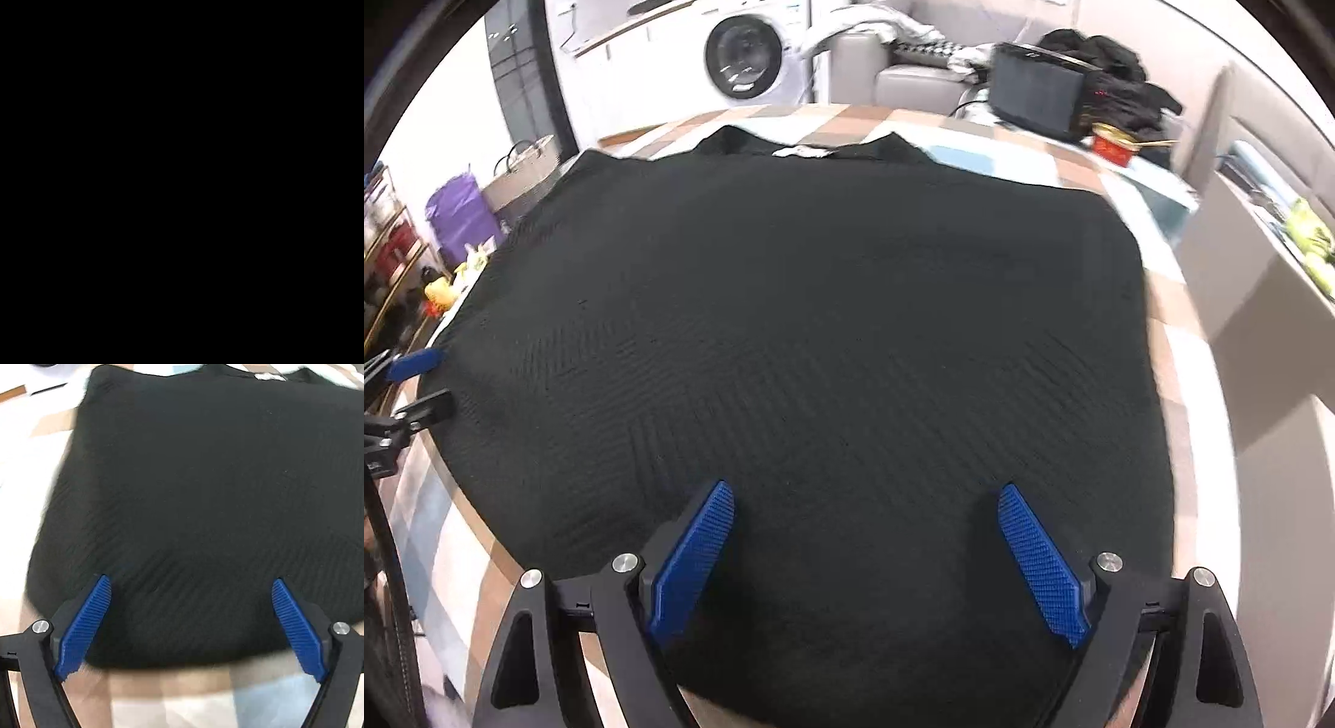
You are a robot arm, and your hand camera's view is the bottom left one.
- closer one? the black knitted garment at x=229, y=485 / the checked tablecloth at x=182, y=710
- Looks like the checked tablecloth.
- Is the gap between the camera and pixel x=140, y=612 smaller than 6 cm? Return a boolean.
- false
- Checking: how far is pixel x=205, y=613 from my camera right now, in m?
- About 0.124 m.
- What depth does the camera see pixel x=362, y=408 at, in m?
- Pixel x=362, y=408 sits about 0.246 m away.
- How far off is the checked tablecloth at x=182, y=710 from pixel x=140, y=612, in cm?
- It comes to 5.8 cm.
